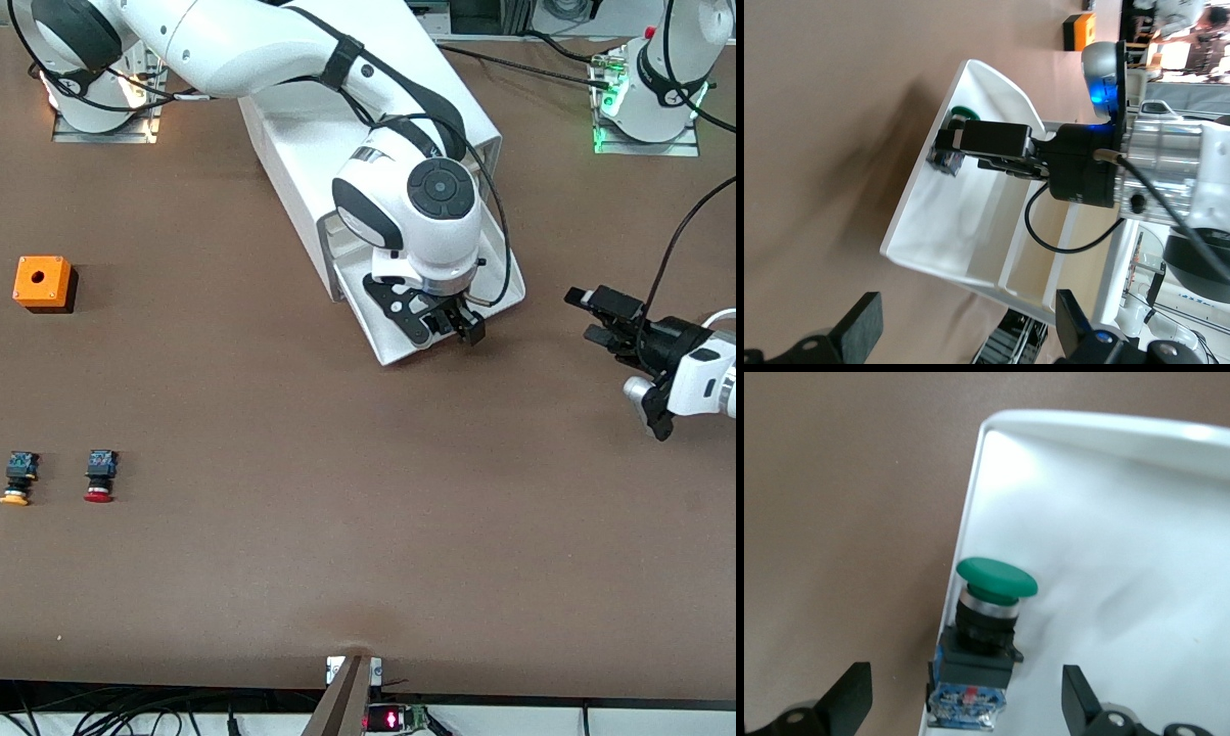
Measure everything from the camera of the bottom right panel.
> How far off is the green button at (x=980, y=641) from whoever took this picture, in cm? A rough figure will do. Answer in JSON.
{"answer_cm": 16}
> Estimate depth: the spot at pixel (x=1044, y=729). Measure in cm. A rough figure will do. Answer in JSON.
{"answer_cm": 20}
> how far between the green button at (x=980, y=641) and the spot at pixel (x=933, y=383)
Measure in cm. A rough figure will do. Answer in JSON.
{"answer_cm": 18}
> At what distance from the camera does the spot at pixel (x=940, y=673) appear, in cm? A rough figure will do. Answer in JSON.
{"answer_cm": 16}
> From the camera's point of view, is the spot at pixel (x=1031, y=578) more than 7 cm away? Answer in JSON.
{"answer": true}
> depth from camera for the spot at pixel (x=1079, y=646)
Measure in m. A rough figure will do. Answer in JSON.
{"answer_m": 0.19}
